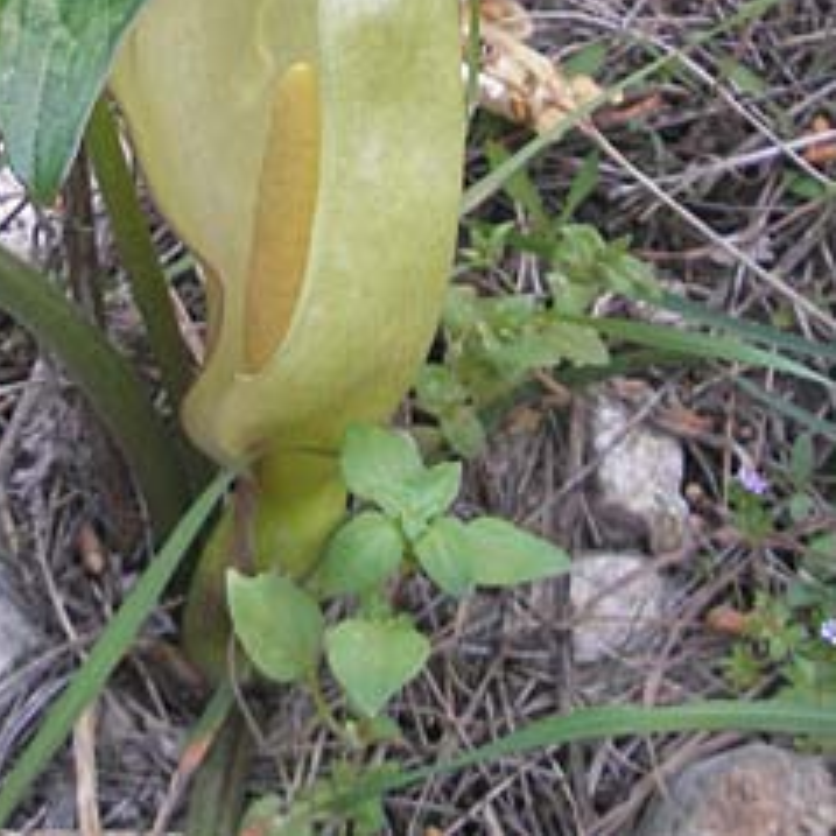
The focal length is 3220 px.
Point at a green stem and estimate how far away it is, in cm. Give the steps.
Location: (138, 253)
Opposite edges: (96, 103), (176, 411)
Span in the image = √((176 − 96)² + (411 − 103)²) = 318 px
Actual span ≈ 6.6 cm
Depth = focal length × actual span ÷ span in the image = 3220 × 6.6 ÷ 318 = 66.8 cm
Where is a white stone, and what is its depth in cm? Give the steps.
Location: (638, 470)
Opposite edges: (599, 397), (676, 547)
Span in the image = √((676 − 599)² + (547 − 397)²) = 169 px
Actual span ≈ 3.8 cm
Depth = focal length × actual span ÷ span in the image = 3220 × 3.8 ÷ 169 = 72.4 cm
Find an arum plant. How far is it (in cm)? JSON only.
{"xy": [309, 92], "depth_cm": 62.3}
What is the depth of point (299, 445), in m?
0.656
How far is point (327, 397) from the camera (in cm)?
63.5
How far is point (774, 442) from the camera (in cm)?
73.6
